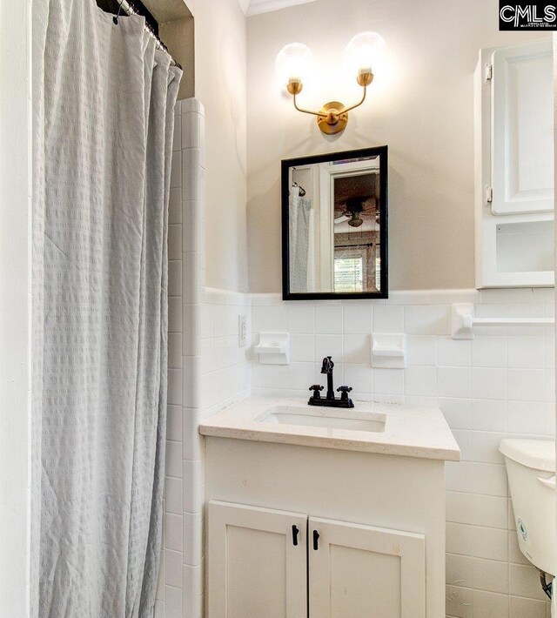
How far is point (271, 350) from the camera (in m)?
1.626
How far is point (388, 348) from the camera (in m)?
1.488
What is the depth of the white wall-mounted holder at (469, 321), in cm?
138.7
